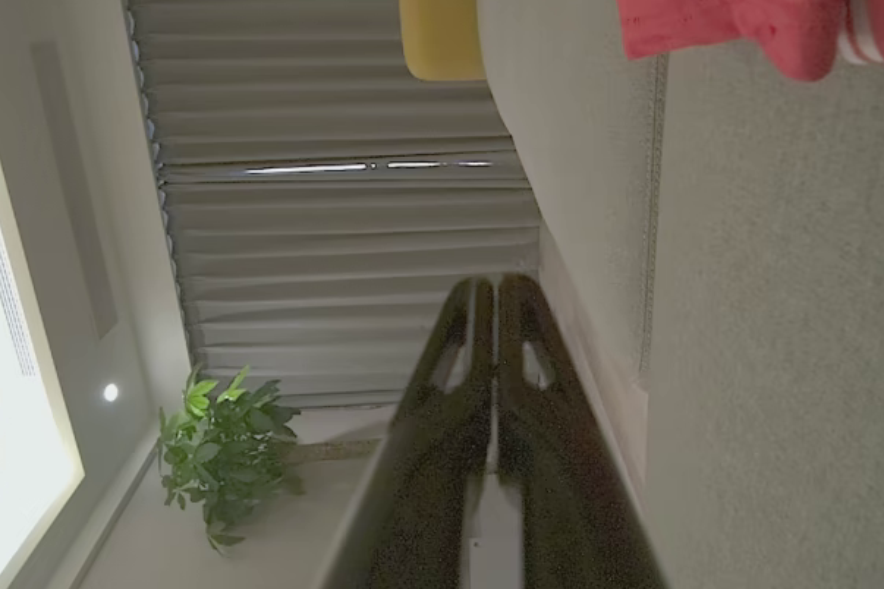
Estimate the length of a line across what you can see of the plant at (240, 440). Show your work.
Physical span ≈ 69.0 cm
Opposite edges: (167, 500), (282, 406)
Span in the image = sqrt((282 - 167)^2 + (500 - 406)^2) = 149 px
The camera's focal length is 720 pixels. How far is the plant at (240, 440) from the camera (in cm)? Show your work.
Distance = focal length * physical span / span in the image = 720 * 69.0 / 149 = 333.4 cm
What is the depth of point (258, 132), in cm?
370.8
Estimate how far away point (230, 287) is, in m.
4.027
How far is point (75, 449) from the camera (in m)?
3.335
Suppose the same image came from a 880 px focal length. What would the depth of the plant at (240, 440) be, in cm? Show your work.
Distance = focal length * physical span / span in the image = 880 * 69.0 / 149 = 407.5 cm
